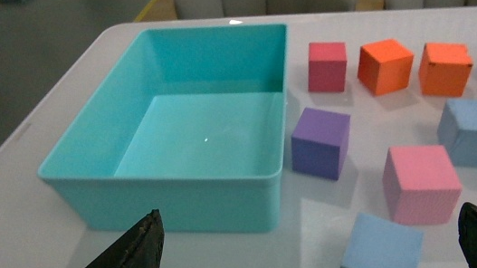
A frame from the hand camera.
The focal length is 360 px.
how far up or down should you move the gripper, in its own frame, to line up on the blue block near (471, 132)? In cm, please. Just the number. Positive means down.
13.7
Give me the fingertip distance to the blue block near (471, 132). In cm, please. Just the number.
38.1
